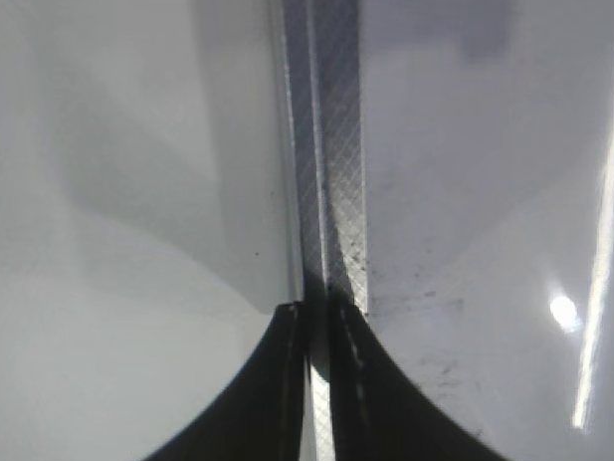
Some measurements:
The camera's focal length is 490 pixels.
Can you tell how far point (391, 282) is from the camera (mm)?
121
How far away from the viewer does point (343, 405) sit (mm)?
85
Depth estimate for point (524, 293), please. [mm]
130
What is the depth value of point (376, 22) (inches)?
3.9
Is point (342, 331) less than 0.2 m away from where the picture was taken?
yes
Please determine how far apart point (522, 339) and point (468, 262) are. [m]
0.032
